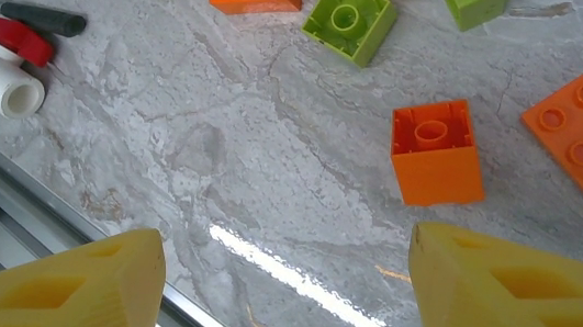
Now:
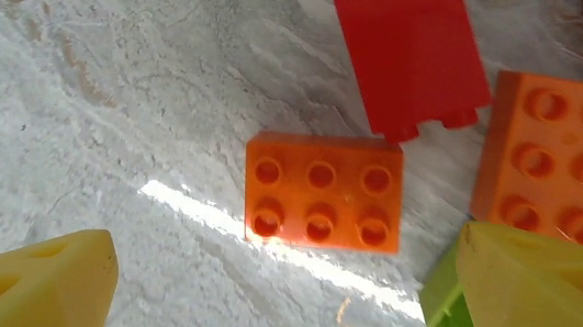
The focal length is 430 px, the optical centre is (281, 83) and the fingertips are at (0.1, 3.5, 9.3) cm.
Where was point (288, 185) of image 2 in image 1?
out of view
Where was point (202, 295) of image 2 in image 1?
[192, 68]
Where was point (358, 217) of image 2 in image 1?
out of view
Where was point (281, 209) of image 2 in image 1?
out of view
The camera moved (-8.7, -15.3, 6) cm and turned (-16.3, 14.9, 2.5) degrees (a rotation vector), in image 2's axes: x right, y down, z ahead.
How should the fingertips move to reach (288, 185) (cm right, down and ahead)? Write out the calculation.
Match in image 1: out of view, so can't triangulate
Depth by eye: about 13.1 cm
Right of the camera = (x - centre x) * depth / focal length = (288 - 281) * 13.1 / 430 = 0.2 cm
Down from the camera = (y - centre y) * depth / focal length = (185 - 83) * 13.1 / 430 = 3.1 cm
From the fingertips = (right, down, depth) - fingertips = (0.2, 3.1, 13.1) - (0.1, 3.5, 9.3) = (0.1, -0.4, 3.8) cm
If I closed now, would that point be between the fingertips? no
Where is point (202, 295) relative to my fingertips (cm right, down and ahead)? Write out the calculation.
Match in image 1: (192, 68)
Lens distortion: small
With the camera's turn undone = (192, 68) rotated by (16.3, -14.9, -2.5) degrees = (53, -61)
Disparity in y = -61 - 295 = -356 px
Pixels from centre = -61 - 83 = -144 px
Depth = (focal length * move down - pixels from centre * move ahead) / disparity = (430 * (-15.3) - (-144) * 6) / (-356) = (-6579 - (-864)) / (-356) = -5715 / (-356) = 16.1 cm
Right of the camera = (x - centre x) * depth / focal length = (202 - 281) * 16.1 / 430 = -3.0 cm
Down from the camera = (y - centre y) * depth / focal length = (295 - 83) * 16.1 / 430 = 7.9 cm
From the fingertips = (right, down, depth) - fingertips = (-3.0, 7.9, 16.1) - (0.1, 3.5, 9.3) = (-3.1, 4.4, 6.8) cm
If I closed now, would that point be between the fingertips? no
